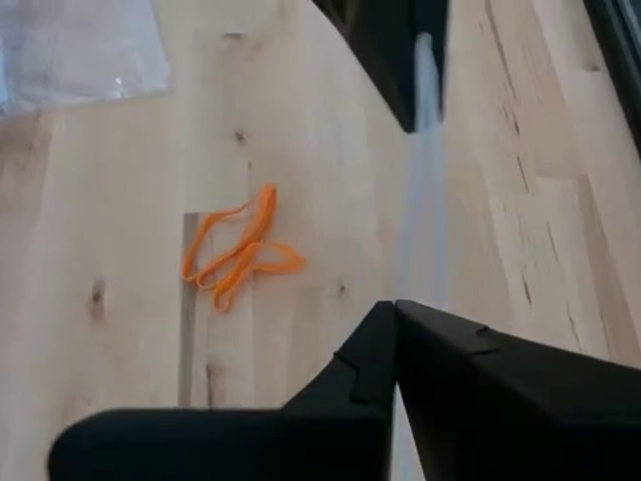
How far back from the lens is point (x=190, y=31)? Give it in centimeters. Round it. Point (x=190, y=31) appears at a camera distance of 35 cm.
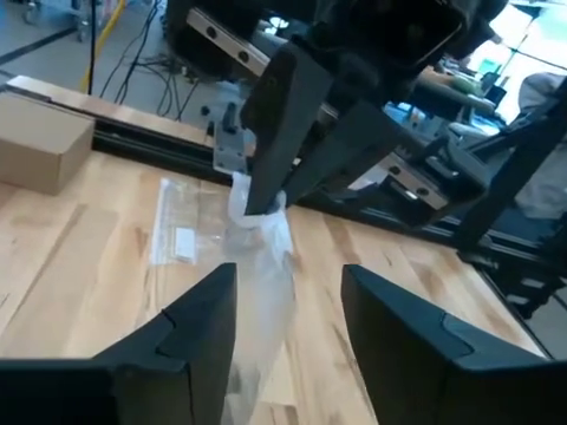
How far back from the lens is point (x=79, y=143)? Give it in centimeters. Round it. Point (x=79, y=143) appears at a camera distance of 42 cm.
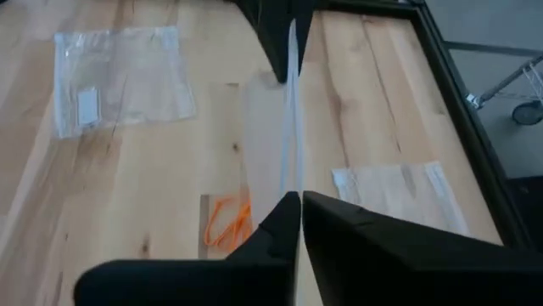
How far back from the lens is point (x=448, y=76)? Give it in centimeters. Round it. Point (x=448, y=76) appears at a camera distance of 42 cm.
